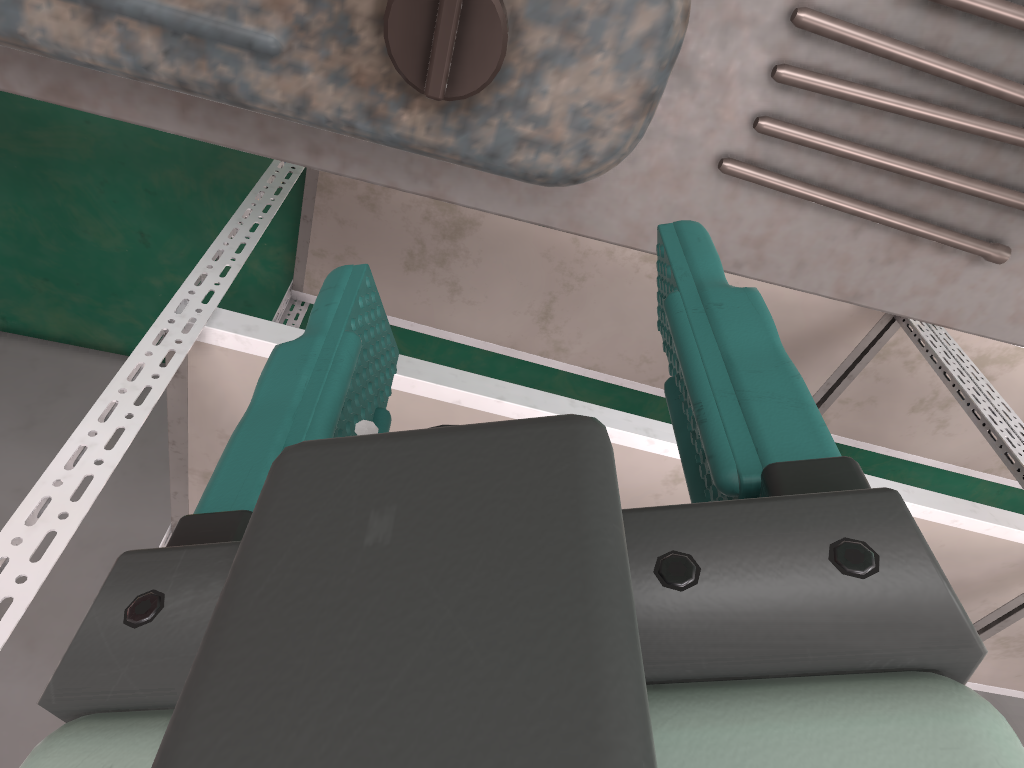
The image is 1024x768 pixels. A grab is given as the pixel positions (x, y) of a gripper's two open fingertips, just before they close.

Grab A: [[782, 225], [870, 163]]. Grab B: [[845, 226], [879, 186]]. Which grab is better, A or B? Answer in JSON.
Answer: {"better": "B", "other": "blocked"}

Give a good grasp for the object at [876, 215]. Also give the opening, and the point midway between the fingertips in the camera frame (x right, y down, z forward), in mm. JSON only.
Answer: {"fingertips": [[850, 230], [883, 184]], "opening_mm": 31, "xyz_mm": [213, -106, 385]}

